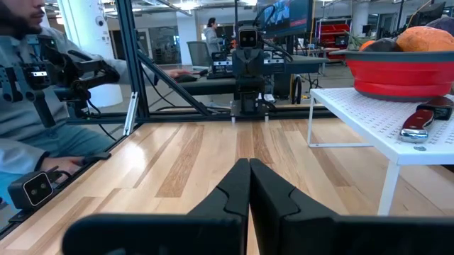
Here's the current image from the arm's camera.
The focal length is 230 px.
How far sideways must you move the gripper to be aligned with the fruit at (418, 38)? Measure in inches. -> right 11.0 in
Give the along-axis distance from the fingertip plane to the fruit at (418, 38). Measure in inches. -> roughly 10.9 in
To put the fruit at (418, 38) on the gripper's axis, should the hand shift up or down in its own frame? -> up
